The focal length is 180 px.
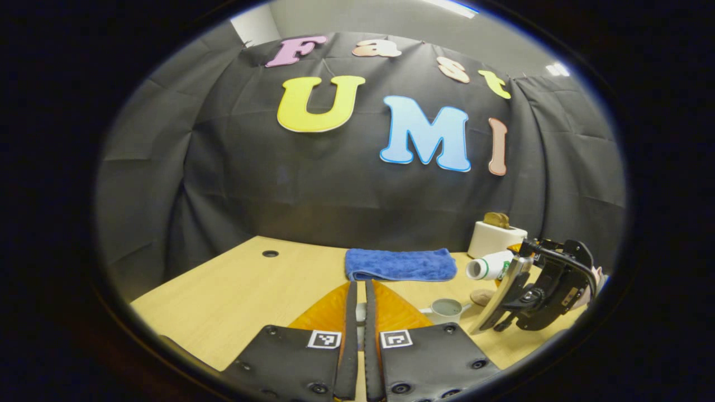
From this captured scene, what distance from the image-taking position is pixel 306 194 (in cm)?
67.1

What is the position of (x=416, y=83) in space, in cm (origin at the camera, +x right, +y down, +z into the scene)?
(25.4, -63.4, 61.3)

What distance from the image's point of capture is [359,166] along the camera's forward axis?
66.2 cm

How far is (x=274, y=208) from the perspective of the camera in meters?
0.672

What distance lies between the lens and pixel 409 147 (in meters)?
0.653

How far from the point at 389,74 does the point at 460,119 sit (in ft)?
1.306

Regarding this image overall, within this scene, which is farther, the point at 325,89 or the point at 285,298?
the point at 325,89

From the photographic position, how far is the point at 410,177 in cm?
67.1

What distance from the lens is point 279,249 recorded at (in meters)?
0.614

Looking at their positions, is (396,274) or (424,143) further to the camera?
(424,143)

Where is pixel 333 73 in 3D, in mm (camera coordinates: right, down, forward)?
(-126, -678, 596)

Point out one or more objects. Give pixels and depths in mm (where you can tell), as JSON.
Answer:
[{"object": "teapot lid", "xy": [361, 314]}, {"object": "white toaster-like box", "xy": [494, 237], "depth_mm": 543}, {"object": "folded blue cloth", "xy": [399, 264], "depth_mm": 533}, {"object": "bottle", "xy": [490, 266]}, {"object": "wooden table", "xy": [240, 296], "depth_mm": 285}]

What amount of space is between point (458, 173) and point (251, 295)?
847 millimetres

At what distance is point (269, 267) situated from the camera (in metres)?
0.465

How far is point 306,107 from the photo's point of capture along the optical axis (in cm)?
59.8

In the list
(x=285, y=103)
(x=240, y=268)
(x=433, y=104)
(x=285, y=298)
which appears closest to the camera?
(x=285, y=298)

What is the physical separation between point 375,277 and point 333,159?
0.486m

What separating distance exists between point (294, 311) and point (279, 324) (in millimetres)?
55
